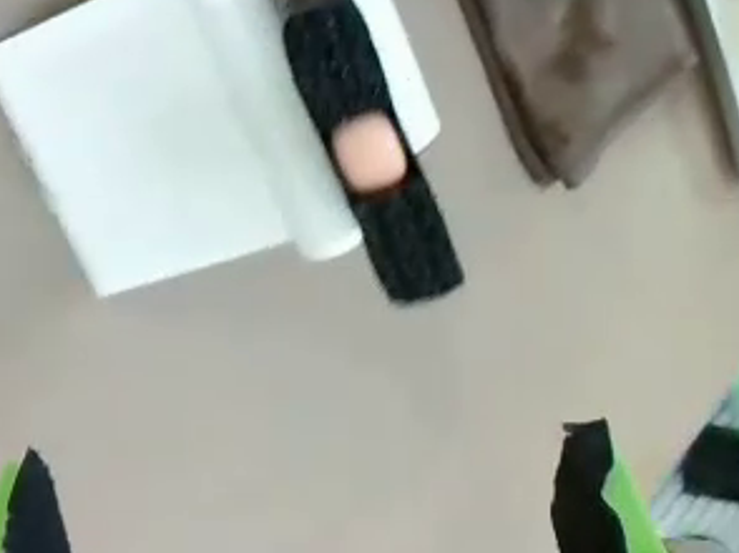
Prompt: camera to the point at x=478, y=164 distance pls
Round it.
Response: About 0.46 meters

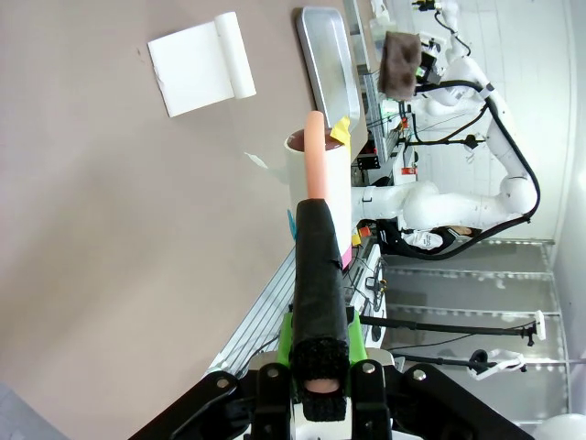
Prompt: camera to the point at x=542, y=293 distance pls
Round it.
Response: About 2.93 meters

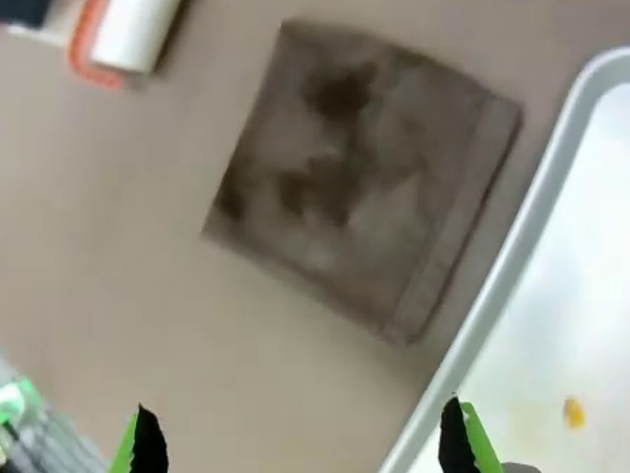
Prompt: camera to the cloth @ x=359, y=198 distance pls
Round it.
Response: About 0.32 meters

